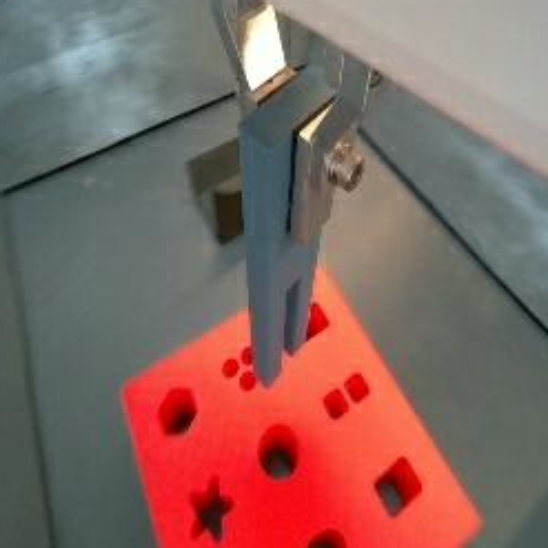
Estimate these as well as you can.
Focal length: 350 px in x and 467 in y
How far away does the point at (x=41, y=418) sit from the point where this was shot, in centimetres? About 35.5 centimetres from the camera.
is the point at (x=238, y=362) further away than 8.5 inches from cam yes
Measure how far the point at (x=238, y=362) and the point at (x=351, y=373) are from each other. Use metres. Around 0.109 metres.
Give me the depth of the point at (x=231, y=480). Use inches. 11.3 inches, roughly.
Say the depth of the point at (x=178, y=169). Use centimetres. Approximately 54.1 centimetres.
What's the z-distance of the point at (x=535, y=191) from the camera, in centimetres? About 43.3 centimetres from the camera.
